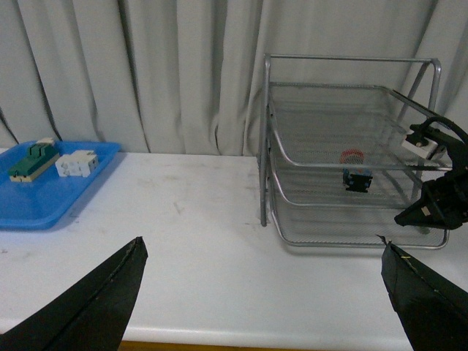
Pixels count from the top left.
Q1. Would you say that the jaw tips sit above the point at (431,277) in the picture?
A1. yes

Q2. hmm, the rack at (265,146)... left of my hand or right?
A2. right

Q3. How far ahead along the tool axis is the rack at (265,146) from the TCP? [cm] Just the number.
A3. 38.0

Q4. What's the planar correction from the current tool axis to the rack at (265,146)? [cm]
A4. 4.4 to the right, 13.0 down

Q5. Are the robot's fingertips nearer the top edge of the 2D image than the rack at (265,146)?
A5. no

